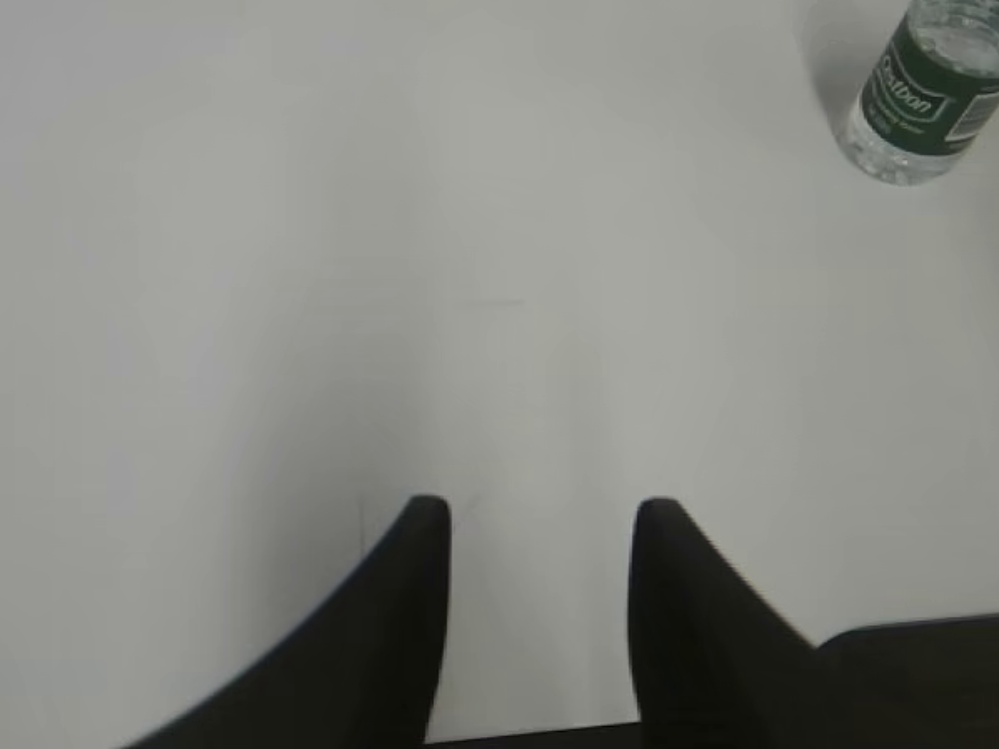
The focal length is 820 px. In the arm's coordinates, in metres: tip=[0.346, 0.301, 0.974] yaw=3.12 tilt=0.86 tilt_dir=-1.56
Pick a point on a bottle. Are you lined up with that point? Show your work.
Bottle: at (938, 74)
Spot straight below the gripper: (558, 672)
Offset right in the picture ≈ 0.160 m
Offset up in the picture ≈ 0.227 m
Picture right, in the arm's axes = (cos(yaw), sin(yaw)) = (cos(3.12), sin(3.12)) = (-1.000, 0.022)
Picture up, in the arm's axes = (-sin(yaw), cos(yaw)) = (-0.022, -1.000)
Move = offset right × picture right + offset up × picture up = 0.160 × (-1.000, 0.022) + 0.227 × (-0.022, -1.000) = (-0.165, -0.223) m
New position = tip + move = (0.346, 0.301) + (-0.165, -0.223) = (0.181, 0.078) m
Length of the move = √((-0.165)² + (-0.223)²) = 0.277 m
Lined up (within 0.02 m)? 0.277 ≥ 0.02, so no
